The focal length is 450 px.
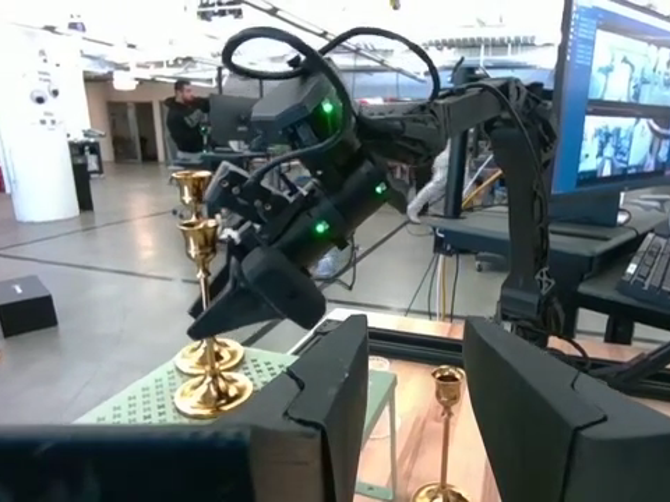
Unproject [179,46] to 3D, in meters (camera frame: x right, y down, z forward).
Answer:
(-1.883, -2.497, 5.709)

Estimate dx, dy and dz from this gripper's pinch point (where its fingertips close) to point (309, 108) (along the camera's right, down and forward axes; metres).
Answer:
(-0.038, -0.122, 0.219)

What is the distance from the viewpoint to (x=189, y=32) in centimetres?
564.3

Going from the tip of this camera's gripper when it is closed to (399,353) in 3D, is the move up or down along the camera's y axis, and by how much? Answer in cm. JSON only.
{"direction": "down", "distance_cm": 15.9}

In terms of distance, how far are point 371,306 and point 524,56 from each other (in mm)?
3858

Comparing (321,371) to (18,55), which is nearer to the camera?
(321,371)

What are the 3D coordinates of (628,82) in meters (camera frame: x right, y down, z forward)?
(0.639, -0.367, 0.924)

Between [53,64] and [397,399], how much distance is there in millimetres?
5874

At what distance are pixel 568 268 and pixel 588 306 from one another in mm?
87

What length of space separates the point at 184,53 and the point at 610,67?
577.9cm

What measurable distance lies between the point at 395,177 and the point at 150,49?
6.261m

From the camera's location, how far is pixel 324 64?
34.7cm

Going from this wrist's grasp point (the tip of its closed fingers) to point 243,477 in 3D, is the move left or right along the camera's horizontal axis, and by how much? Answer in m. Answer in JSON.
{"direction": "left", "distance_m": 0.028}

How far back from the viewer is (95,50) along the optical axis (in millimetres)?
5661

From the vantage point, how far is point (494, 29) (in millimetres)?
5121

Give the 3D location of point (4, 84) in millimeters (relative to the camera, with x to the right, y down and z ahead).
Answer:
(-3328, -1690, 4890)

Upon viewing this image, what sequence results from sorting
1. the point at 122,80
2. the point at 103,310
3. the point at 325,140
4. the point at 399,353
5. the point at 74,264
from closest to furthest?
1. the point at 325,140
2. the point at 399,353
3. the point at 103,310
4. the point at 74,264
5. the point at 122,80

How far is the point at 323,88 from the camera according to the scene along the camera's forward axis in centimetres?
33.6

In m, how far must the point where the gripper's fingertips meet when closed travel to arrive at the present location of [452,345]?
0.716

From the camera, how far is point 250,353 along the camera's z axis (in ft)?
1.630

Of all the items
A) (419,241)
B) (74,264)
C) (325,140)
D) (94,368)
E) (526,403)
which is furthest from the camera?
(419,241)

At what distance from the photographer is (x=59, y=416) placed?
2084mm

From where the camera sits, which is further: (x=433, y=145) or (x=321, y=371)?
(x=433, y=145)

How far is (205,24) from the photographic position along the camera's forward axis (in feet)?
18.341

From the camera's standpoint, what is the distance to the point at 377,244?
15.126 feet

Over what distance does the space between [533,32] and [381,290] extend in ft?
12.291

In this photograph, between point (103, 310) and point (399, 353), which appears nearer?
point (399, 353)
